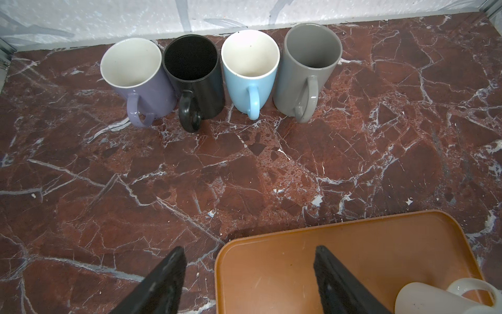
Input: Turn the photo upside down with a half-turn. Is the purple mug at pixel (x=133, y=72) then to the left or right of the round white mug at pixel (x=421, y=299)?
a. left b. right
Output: b
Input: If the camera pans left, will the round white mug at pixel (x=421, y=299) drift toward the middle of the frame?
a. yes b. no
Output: b
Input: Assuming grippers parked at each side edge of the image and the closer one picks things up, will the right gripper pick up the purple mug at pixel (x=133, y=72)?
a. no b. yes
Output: a
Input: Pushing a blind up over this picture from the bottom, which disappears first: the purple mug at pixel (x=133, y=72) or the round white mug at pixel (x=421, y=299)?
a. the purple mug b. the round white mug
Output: b
